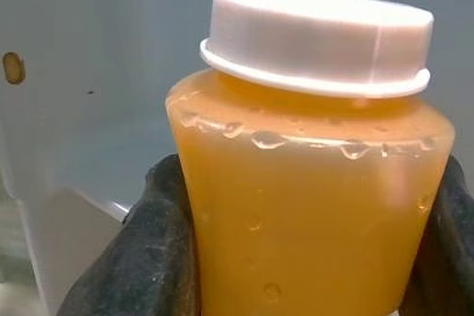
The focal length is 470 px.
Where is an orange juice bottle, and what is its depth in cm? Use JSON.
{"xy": [313, 150], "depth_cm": 5.9}
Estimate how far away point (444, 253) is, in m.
0.07
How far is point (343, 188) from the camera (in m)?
0.06
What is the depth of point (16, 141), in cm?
22.8
